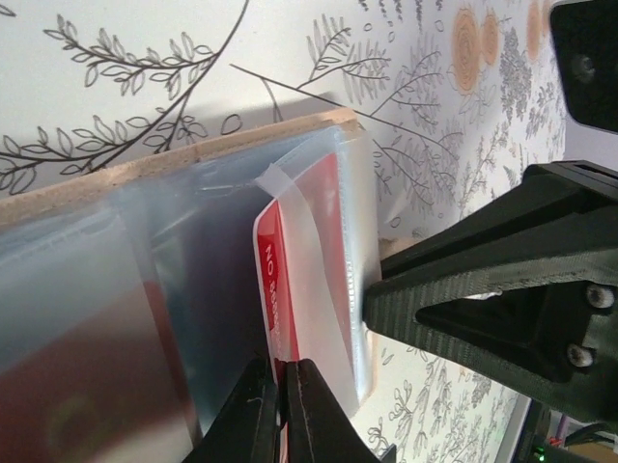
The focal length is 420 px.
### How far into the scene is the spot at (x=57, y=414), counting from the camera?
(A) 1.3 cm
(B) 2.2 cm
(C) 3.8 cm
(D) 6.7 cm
D

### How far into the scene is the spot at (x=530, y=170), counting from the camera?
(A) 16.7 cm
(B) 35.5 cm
A

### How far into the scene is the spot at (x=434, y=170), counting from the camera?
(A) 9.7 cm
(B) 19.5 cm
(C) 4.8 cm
B

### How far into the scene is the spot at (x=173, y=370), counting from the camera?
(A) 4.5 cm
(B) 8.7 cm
B

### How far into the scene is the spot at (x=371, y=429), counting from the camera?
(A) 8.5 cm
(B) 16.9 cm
B

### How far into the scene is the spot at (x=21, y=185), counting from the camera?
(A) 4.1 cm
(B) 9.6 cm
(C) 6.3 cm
C

